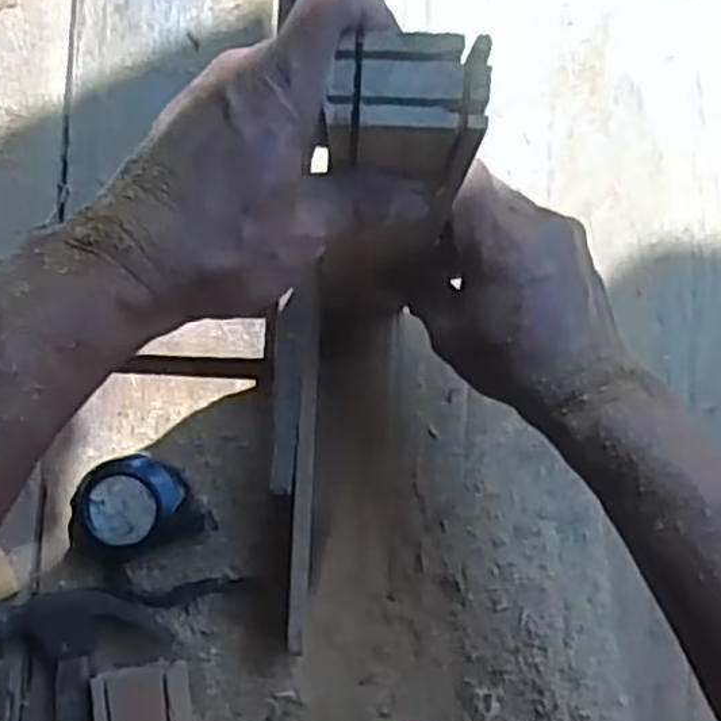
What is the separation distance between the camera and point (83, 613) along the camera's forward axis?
19.06 inches

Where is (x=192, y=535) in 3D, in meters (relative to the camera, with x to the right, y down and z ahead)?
(-0.102, 0.106, 0.503)

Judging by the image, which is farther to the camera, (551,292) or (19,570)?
(19,570)

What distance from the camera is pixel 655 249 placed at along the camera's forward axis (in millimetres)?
549

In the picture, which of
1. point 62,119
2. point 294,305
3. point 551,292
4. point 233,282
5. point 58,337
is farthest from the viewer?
point 62,119

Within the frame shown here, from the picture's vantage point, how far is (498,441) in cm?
52.6

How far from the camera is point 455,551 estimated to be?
1.686 feet

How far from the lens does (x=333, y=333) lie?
51.9cm

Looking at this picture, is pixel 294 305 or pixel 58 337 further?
pixel 294 305

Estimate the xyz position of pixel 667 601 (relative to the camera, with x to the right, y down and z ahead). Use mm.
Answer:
(124, 99, 364)

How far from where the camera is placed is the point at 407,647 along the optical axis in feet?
1.651

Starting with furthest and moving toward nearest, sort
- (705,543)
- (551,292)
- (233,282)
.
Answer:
(551,292) > (705,543) > (233,282)

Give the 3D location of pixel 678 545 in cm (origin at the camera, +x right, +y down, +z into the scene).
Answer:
(12.4, 7.4, 35.3)

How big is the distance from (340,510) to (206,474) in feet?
0.277

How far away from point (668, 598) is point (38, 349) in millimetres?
269

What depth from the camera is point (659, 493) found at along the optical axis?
0.360 meters

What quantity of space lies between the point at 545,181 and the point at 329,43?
0.299 metres

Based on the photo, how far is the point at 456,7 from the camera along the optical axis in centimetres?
56.8

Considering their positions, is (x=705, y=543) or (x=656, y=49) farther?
(x=656, y=49)

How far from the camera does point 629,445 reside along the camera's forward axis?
1.216 feet

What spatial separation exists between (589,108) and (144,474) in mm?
353

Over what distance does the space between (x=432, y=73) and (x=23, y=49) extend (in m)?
0.375

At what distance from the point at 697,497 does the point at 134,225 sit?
242 millimetres
